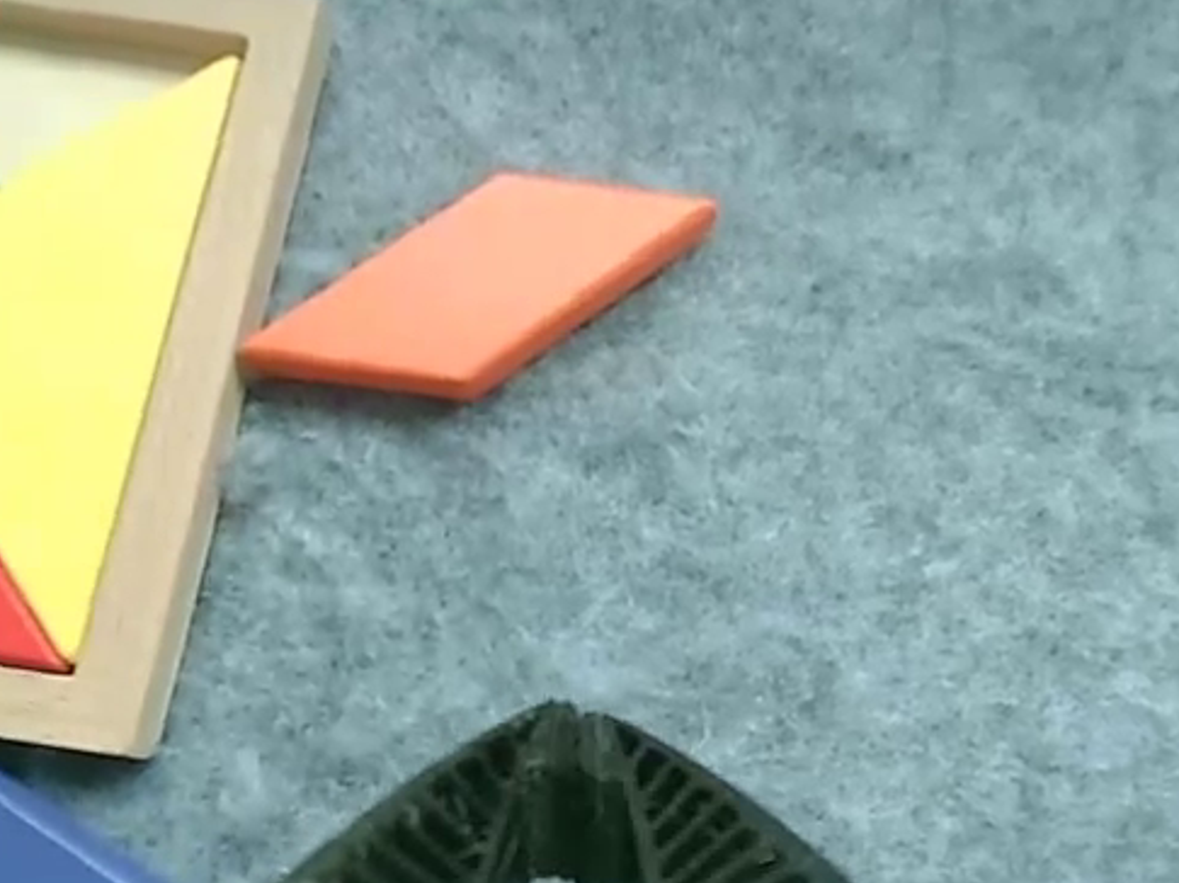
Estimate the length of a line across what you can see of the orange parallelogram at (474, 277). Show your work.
Real span ≈ 2.7 cm
Endpoints: (433, 216), (530, 361)
Apparent span = √((530 − 433)² + (361 − 216)²) = 174 px
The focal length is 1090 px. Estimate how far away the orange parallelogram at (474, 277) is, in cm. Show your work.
Distance = focal length × real span / apparent span = 1090 × 2.7 / 174 = 16.9 cm
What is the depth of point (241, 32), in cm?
17.4
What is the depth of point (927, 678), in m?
0.163
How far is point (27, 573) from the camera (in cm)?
15.2
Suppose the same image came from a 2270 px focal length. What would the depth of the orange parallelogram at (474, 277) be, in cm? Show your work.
Distance = focal length × real span / apparent span = 2270 × 2.7 / 174 = 35.2 cm
